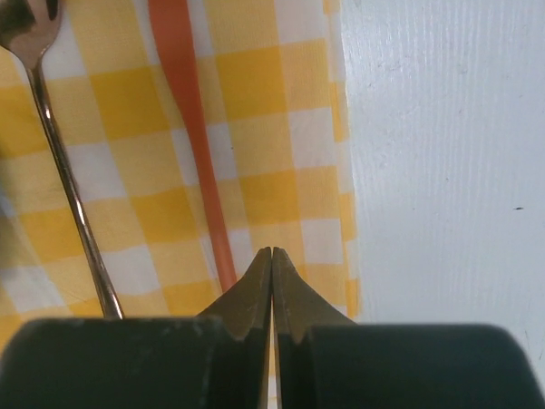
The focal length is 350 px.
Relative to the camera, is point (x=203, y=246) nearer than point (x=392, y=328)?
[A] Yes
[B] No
B
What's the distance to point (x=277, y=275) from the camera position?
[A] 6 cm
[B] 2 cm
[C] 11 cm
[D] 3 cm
C
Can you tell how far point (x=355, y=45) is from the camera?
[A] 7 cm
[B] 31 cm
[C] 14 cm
C
